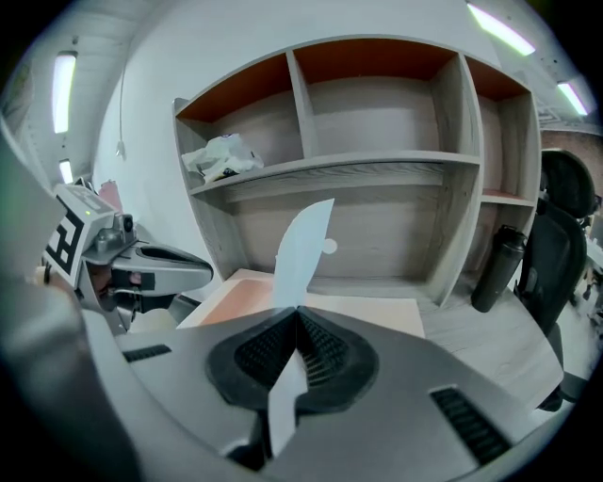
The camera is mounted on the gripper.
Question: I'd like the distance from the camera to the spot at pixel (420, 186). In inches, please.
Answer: ~10.5 inches.

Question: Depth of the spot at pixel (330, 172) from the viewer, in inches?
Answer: ~12.0 inches.

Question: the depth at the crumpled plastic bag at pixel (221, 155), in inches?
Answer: ~9.4 inches.

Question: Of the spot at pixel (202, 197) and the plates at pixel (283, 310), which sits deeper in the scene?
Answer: Plates not found.

